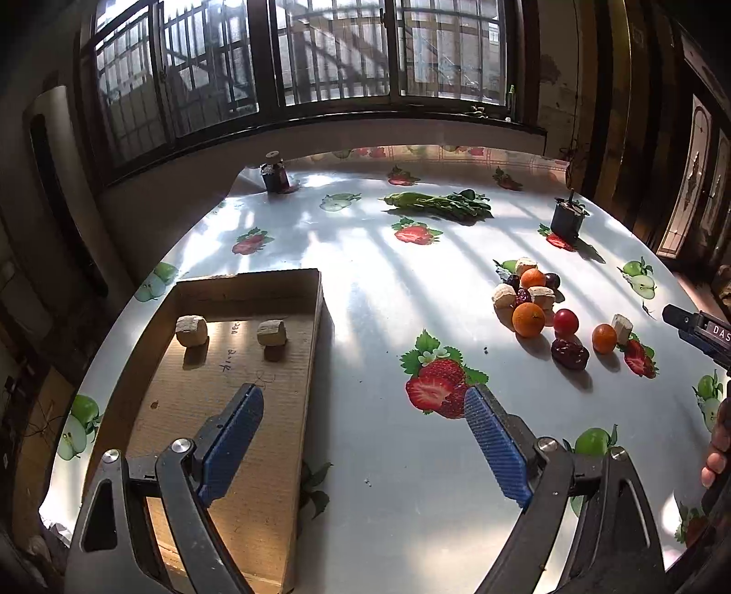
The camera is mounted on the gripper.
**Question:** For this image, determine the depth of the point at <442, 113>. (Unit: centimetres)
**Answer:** 101.6

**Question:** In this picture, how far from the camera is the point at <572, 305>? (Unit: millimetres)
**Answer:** 286

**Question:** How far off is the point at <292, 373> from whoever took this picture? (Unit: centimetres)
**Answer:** 24.7

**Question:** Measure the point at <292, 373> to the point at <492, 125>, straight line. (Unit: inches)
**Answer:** 54.0

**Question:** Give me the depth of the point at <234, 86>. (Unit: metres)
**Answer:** 0.997

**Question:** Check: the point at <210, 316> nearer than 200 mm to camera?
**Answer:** No.

